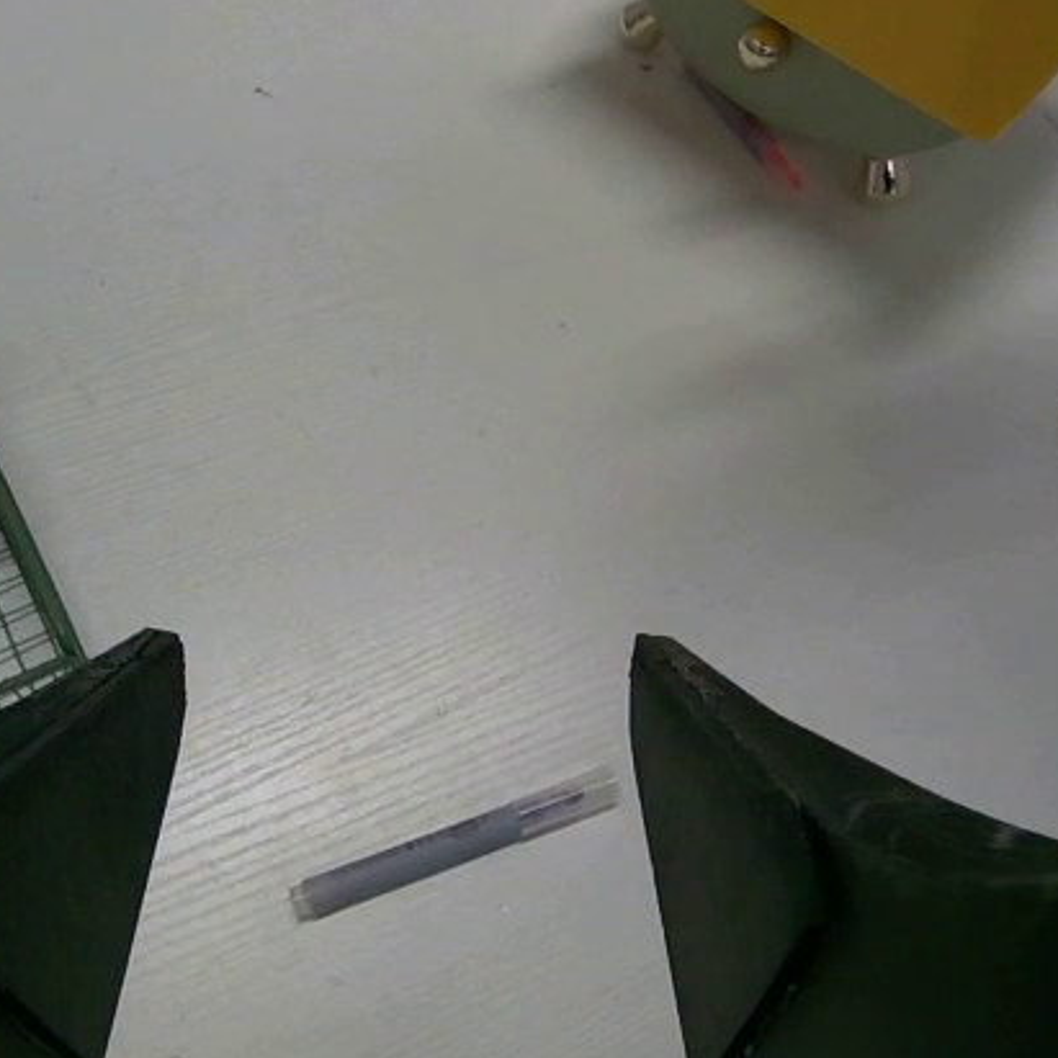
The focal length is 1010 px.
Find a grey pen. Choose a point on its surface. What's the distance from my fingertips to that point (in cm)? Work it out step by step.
Where the fingertips would meet: pixel (402, 654), depth ≈ 14.9 cm
Grey pen: pixel (580, 799), depth ≈ 36.1 cm
Forward = object depth - fingertip depth = 36.1 - 14.9 = 21.2 cm
Right of the fingertips ≈ 5.6 cm
Down from the fingertips ≈ 7.6 cm
Distance = √(forward² + right² + down²) = √(21.2² + 5.6² + 7.6²) = 23.2 cm
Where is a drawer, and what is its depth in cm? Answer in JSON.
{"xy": [958, 9], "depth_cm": 36.7}
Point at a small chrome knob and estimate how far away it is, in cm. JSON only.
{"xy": [763, 42], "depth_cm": 44.5}
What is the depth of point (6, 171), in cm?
46.5
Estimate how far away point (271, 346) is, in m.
0.435
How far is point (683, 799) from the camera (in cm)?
11.5
